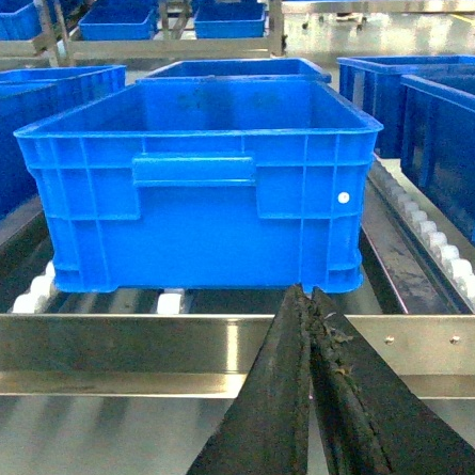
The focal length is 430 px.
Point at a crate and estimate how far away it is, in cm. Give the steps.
Pixel: (195, 192)
Edge pixels: (32, 176), (366, 176)
Size in pixels = 366 − 32 = 334 px
Physical size ≈ 28.9 cm
Depth = focal length × physical size / size in pixels = 430 × 28.9 / 334 = 37.2 cm
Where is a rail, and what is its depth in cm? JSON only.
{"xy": [89, 353], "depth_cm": 37.3}
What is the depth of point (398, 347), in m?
0.361
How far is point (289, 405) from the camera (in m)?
0.064
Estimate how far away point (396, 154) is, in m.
0.789
